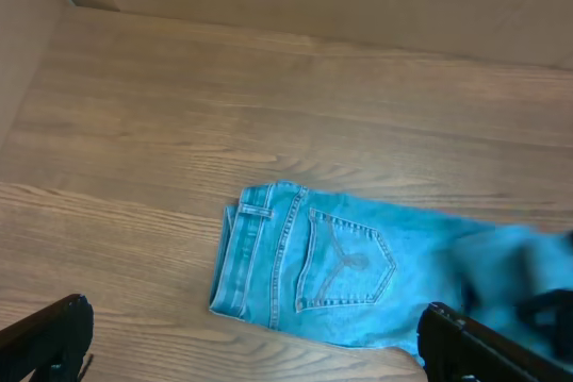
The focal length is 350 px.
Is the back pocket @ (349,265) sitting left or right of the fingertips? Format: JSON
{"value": "right"}
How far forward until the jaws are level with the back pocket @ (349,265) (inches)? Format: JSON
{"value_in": 13.3}
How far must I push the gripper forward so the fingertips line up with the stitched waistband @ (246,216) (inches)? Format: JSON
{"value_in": 15.5}
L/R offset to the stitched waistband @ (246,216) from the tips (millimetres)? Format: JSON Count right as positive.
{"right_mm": -18}
